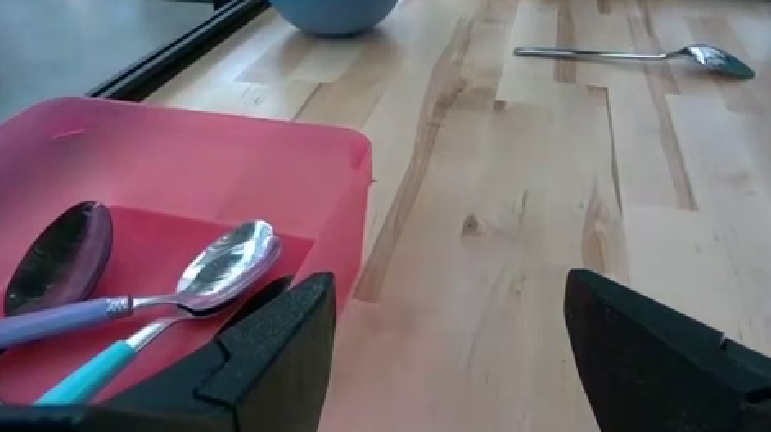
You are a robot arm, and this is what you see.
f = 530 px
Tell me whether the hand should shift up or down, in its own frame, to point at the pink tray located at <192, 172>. down
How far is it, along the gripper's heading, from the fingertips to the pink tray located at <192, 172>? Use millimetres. approximately 177 mm
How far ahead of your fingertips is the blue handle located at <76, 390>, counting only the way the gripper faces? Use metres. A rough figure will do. approximately 0.07 m
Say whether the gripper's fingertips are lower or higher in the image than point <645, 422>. higher
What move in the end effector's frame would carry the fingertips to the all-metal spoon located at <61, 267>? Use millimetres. left 170 mm, down 58 mm, forward 123 mm
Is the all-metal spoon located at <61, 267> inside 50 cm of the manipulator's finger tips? yes
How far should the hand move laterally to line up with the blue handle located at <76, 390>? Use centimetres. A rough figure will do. left 13 cm
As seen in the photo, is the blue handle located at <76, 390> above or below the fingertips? below
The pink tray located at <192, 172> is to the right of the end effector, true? no
